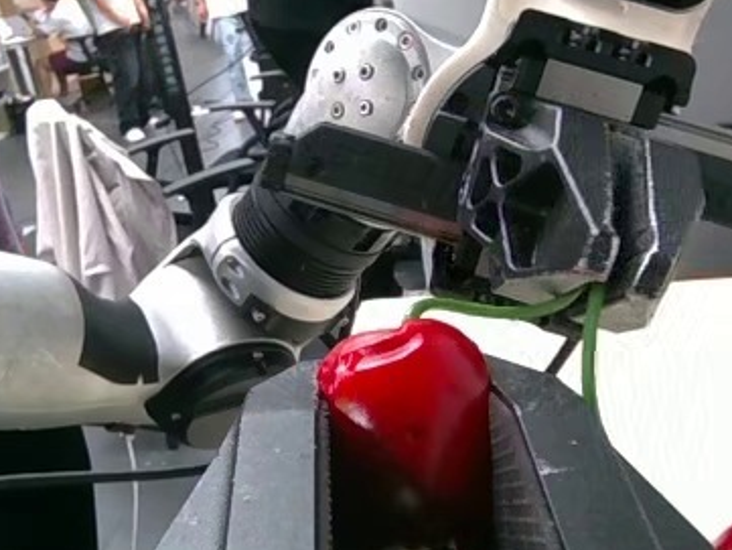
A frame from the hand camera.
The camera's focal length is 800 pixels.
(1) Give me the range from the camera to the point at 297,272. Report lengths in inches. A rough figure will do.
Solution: 12 inches.
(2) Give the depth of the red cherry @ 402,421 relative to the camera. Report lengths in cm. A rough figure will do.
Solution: 8 centimeters.
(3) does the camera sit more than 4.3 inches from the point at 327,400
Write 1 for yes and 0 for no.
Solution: 0
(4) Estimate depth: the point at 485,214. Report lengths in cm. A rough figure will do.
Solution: 15 centimeters.
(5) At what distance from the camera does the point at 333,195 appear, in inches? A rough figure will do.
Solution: 7 inches.
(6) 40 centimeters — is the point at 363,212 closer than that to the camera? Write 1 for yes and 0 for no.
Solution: 1
